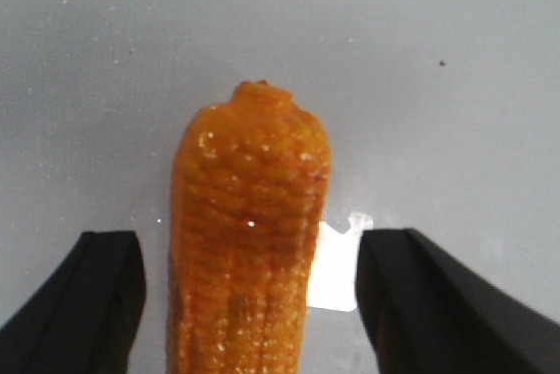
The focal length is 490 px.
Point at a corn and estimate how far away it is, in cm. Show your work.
Position in the image: (251, 170)
Edge pixels: (171, 232), (316, 236)
Apparent size = sqrt((316 - 171)^2 + (236 - 232)^2) = 145 px
Real size ≈ 3.8 cm
Distance from the camera = focal length * real size / apparent size = 490 * 3.8 / 145 = 12.8 cm
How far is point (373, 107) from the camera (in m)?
0.16
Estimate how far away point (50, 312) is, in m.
0.08
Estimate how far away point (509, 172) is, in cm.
16.5
